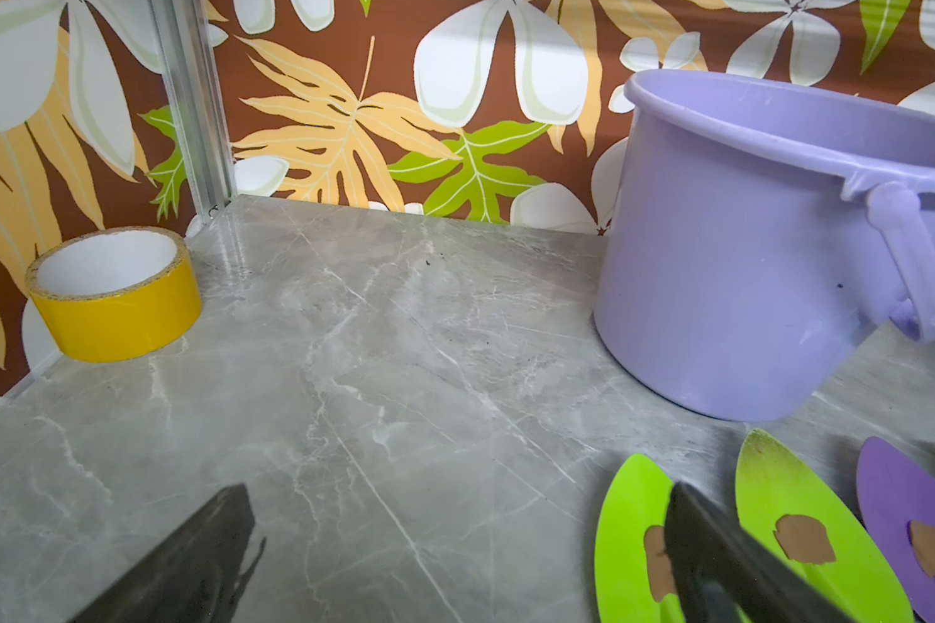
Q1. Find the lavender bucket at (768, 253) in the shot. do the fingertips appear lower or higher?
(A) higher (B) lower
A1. (B) lower

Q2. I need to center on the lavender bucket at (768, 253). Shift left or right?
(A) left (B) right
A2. (B) right

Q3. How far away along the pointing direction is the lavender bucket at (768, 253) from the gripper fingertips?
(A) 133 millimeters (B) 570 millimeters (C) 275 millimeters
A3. (A) 133 millimeters

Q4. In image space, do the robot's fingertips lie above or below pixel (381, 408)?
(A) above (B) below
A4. (B) below

